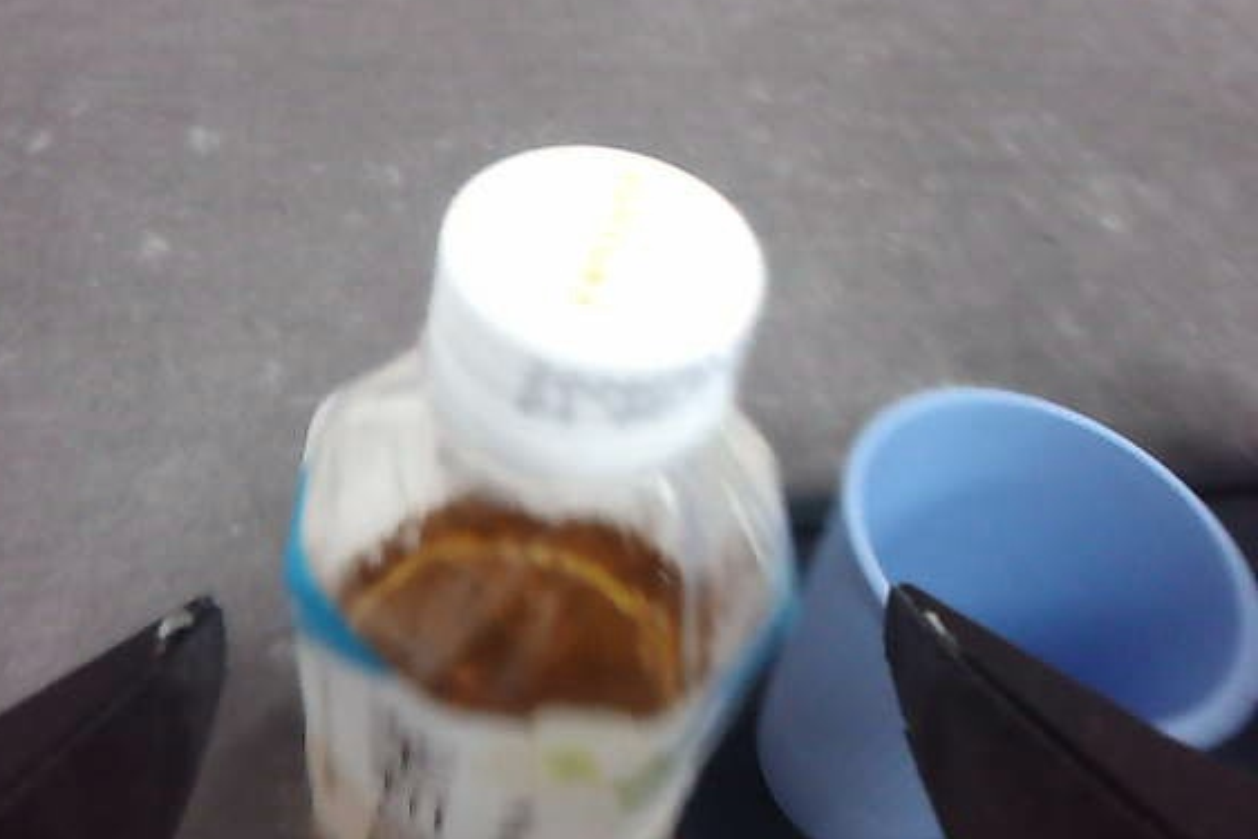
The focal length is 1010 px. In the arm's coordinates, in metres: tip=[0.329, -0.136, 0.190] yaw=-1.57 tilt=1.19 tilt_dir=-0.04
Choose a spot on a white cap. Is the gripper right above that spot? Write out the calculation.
White cap: at (598, 278)
Where the gripper would land: (567, 622)
Error right in the picture ≈ -0.001 m
Error up in the picture ≈ 0.012 m
Picture right, in the arm's axes = (cos(yaw), sin(yaw)) = (cos(-1.57), sin(-1.57)) = (0.001, -1.000)
Picture up, in the arm's axes = (-sin(yaw), cos(yaw)) = (1.000, 0.001)
Move = error right × picture right + error up × picture up = -0.001 × (0.001, -1.000) + 0.012 × (1.000, 0.001) = (0.012, 0.001) m
Target = tip + move = (0.329, -0.136) + (0.012, 0.001) = (0.341, -0.135) m
Distance to move = √(0.012² + 0.001²) = 0.012 m
Lined up (within 0.02 m)? 0.012 < 0.02, so yes
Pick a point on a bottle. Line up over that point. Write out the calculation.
Bottle: at (542, 600)
Where the gripper would land: (567, 622)
Error right in the picture ≈ -0.003 m
Error up in the picture ≈ -0.002 m
Picture right, in the arm's axes = (cos(yaw), sin(yaw)) = (cos(-1.57), sin(-1.57)) = (0.001, -1.000)
Picture up, in the arm's axes = (-sin(yaw), cos(yaw)) = (1.000, 0.001)
Move = error right × picture right + error up × picture up = -0.003 × (0.001, -1.000) + (-0.002) × (1.000, 0.001) = (-0.002, 0.003) m
Target = tip + move = (0.329, -0.136) + (-0.002, 0.003) = (0.327, -0.133) m
Distance to move = √((-0.002)² + 0.003²) = 0.004 m
Lined up before moving (within 0.02 m)? 0.004 < 0.02, so yes
